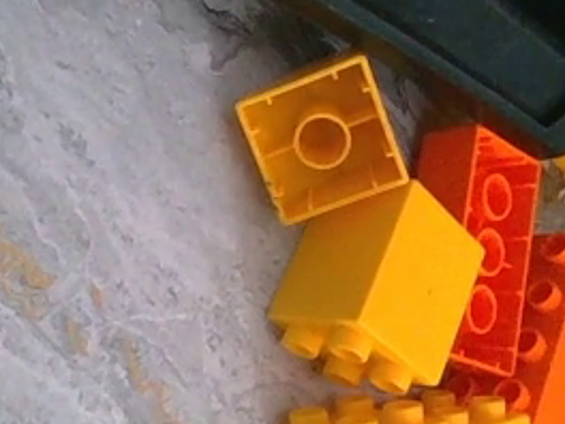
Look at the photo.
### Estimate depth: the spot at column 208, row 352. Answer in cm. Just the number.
19.5

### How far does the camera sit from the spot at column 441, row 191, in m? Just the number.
0.235

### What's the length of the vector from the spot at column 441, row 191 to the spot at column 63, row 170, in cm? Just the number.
10.8

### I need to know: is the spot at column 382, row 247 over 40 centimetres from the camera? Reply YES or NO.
NO

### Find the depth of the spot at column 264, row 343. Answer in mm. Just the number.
207

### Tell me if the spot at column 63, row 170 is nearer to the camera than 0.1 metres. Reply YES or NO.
NO

